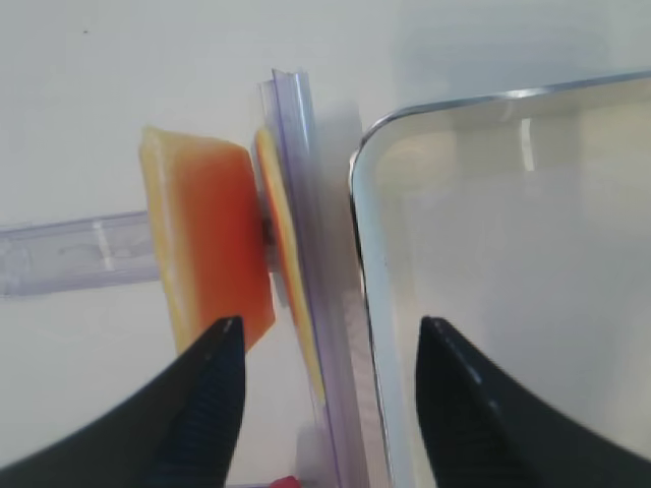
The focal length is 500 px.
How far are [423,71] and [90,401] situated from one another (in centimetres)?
23.6

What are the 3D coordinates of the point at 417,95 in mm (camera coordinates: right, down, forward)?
(40, -55, 217)

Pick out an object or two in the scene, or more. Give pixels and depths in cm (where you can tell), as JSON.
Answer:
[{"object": "clear rack", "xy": [306, 264]}, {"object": "tray", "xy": [488, 255], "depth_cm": 22.4}, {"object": "cheese", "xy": [209, 239], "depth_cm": 16.3}]

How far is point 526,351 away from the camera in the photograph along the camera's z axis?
0.750 feet

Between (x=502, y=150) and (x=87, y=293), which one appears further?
(x=87, y=293)

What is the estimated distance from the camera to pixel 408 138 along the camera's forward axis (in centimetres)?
22.1

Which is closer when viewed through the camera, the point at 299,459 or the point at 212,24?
the point at 212,24

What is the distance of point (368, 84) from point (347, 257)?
0.258 feet

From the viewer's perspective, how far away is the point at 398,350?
23.7 cm

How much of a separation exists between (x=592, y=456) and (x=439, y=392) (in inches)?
1.44

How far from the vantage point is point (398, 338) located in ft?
0.774

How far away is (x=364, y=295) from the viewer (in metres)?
0.234

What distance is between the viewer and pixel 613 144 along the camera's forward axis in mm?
210

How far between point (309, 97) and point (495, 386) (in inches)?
6.52

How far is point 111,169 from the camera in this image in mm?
243

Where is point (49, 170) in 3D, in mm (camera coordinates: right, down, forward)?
(-137, -25, 248)

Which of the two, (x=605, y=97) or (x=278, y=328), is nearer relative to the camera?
(x=605, y=97)

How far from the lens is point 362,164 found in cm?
22.5
